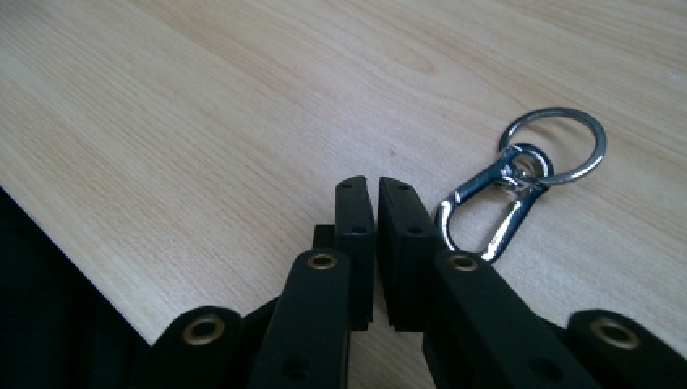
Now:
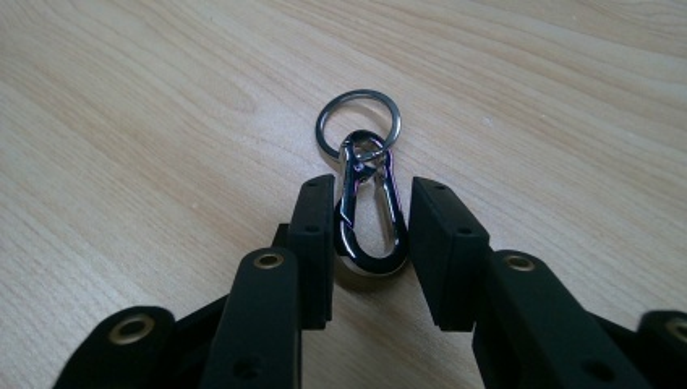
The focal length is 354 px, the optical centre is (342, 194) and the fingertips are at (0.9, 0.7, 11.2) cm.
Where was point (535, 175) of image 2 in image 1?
out of view
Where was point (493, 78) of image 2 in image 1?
[675, 35]
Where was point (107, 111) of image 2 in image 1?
[297, 71]
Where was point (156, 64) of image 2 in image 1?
[333, 30]
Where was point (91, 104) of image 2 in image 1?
[282, 66]
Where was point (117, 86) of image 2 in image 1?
[303, 51]
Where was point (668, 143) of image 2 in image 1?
out of view
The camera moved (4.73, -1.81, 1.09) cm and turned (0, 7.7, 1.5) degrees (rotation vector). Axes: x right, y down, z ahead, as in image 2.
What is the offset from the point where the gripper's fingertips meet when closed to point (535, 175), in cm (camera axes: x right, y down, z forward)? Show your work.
Same point in image 1: out of view, so can't triangulate
Depth by eye ~ 12.3 cm
Right of the camera = (x - centre x) * depth / focal length = (535 - 342) * 12.3 / 354 = 6.7 cm
Down from the camera = (y - centre y) * depth / focal length = (175 - 194) * 12.3 / 354 = -0.7 cm
From the fingertips = (right, down, depth) - fingertips = (6.7, -0.7, 12.3) - (0.9, 0.7, 11.2) = (5.8, -1.4, 1.1) cm
Between the fingers? no
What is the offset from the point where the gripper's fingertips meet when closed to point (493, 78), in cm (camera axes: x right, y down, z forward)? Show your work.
Same point in image 1: (675, 35)
Lens distortion: small
Without the rotation = (675, 35) rotated by (0, -7.7, -1.5) degrees = (591, 44)
Disparity in x = 591 - 493 = 98 px
Pixels from centre = 591 - 342 = 249 px
Depth = (focal length * move right - pixels from centre * move ahead) / disparity = (354 * 4.73 - 249 * 1.09) / 98 = (1674.42 - 271.41) / 98 = 1403.01 / 98 = 14.3 cm
Right of the camera = (x - centre x) * depth / focal length = (493 - 342) * 14.3 / 354 = 6.1 cm
Down from the camera = (y - centre y) * depth / focal length = (78 - 194) * 14.3 / 354 = -4.7 cm
From the fingertips = (right, down, depth) - fingertips = (6.1, -4.7, 14.3) - (0.9, 0.7, 11.2) = (5.2, -5.4, 3.1) cm
Between the fingers? no
